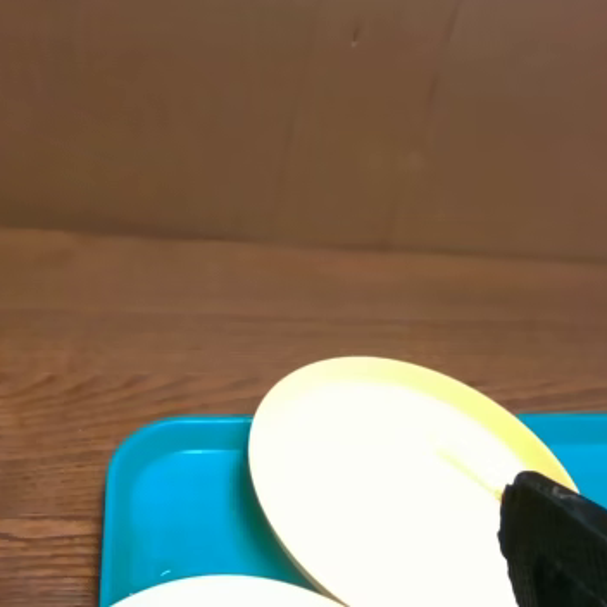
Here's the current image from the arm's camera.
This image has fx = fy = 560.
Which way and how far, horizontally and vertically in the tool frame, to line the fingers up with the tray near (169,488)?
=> 3 cm to the left / 16 cm down
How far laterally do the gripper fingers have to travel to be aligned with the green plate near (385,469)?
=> 9 cm to the right
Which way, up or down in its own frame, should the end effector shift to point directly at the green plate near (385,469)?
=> down
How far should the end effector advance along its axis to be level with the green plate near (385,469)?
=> 19 cm
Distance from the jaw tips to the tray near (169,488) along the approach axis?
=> 16 cm
